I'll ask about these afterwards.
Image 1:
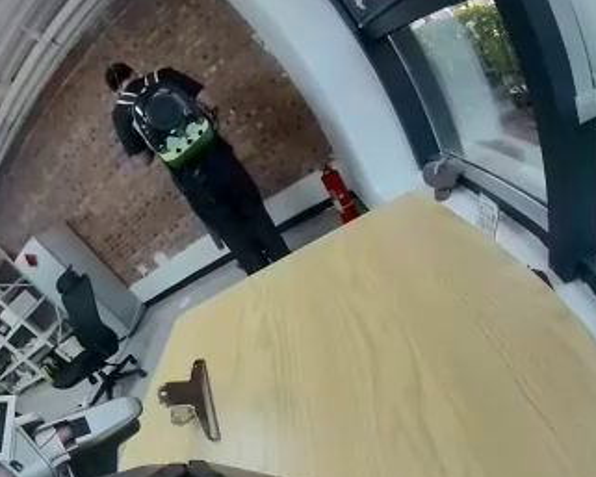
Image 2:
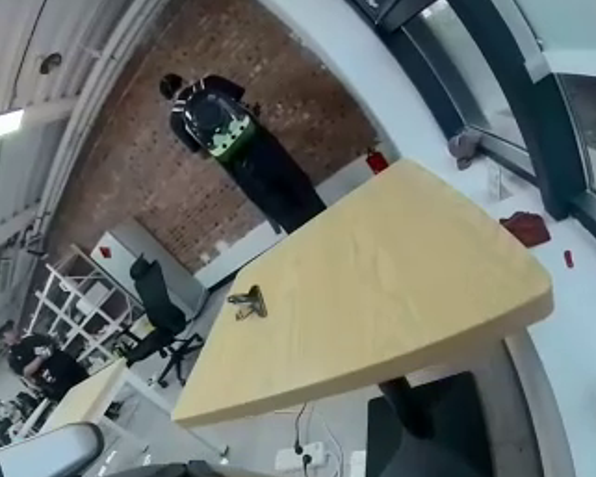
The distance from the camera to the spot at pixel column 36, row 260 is 3.51 metres.
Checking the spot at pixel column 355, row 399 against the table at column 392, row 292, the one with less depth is the table at column 392, row 292.
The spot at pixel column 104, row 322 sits 3.56 metres from the camera.
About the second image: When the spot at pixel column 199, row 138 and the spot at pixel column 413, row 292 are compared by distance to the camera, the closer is the spot at pixel column 413, row 292.
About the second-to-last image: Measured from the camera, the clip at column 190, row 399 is 0.32 metres away.
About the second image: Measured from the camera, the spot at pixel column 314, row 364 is 0.37 metres away.
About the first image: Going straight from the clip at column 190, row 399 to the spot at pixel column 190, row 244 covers 2.67 metres.
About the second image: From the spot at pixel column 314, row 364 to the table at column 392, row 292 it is 0.15 metres.
